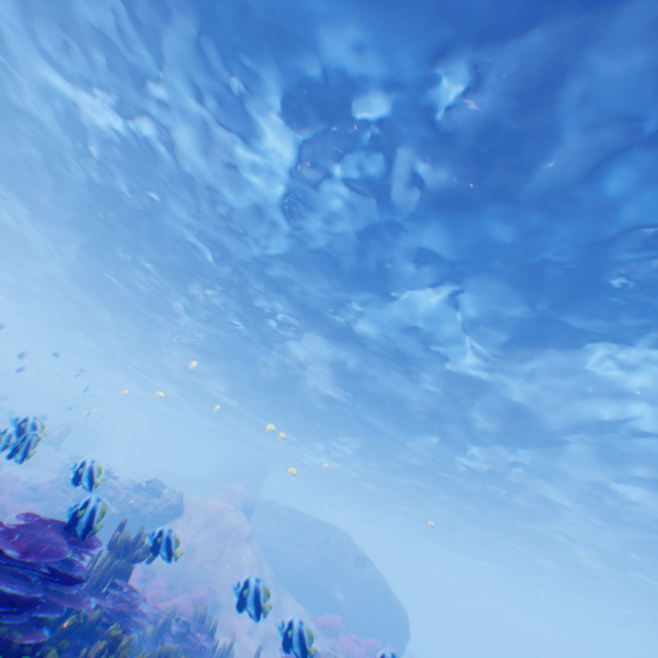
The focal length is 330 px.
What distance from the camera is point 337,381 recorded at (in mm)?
21469

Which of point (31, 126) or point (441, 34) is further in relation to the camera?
point (31, 126)

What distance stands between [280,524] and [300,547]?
3785 millimetres

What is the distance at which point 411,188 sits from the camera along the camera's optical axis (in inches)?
396

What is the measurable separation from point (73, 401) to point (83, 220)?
42.9 m

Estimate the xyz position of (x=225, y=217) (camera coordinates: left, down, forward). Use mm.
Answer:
(4426, -4779, 14094)

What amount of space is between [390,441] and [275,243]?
1833 cm

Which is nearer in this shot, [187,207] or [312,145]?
[312,145]

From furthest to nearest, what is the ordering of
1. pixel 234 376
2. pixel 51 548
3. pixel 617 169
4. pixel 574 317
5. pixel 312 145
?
1. pixel 234 376
2. pixel 574 317
3. pixel 312 145
4. pixel 617 169
5. pixel 51 548

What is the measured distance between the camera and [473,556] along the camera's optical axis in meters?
44.3

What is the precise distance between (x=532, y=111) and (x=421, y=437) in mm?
19869

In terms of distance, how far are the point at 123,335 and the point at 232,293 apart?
1917 cm

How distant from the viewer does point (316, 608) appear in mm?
21109

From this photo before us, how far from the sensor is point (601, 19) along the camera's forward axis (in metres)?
6.24

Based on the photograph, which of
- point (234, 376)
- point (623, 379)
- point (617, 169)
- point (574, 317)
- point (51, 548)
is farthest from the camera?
point (234, 376)

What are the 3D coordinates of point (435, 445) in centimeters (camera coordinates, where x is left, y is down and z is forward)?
(-744, 816, 2302)

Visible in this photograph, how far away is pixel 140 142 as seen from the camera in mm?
12805

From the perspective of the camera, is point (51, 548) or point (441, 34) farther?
point (441, 34)

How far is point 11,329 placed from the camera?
4900 centimetres

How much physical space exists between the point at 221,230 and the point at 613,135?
44.2 feet

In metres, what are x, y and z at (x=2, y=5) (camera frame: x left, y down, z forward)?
(10.65, -10.55, 10.73)

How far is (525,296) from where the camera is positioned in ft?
37.3

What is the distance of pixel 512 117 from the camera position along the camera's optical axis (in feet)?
25.8
